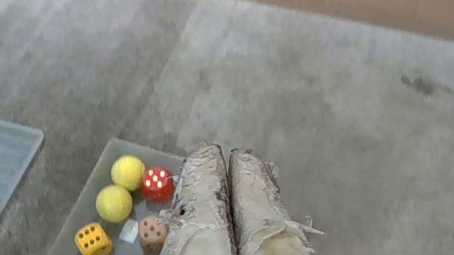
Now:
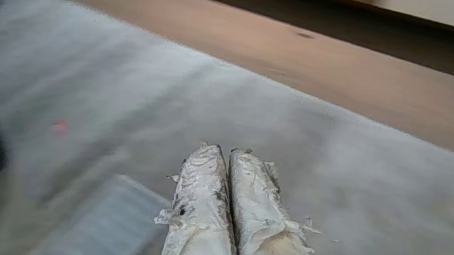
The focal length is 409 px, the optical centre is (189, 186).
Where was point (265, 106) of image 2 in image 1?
[112, 5]
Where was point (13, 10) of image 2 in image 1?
out of view
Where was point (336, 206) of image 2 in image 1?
[201, 89]
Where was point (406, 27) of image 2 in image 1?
out of view
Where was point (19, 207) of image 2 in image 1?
out of view
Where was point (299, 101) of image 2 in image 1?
out of view
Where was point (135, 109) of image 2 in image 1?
out of view
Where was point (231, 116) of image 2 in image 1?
[79, 24]
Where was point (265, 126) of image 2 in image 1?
[117, 26]
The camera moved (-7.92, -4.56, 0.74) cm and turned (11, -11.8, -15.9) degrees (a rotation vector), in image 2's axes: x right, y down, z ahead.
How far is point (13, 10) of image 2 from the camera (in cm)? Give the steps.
Same point in image 1: out of view, so can't triangulate
Depth ≈ 172.2 cm
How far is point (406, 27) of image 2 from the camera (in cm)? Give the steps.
Same point in image 1: out of view, so can't triangulate
Depth ≈ 134.8 cm
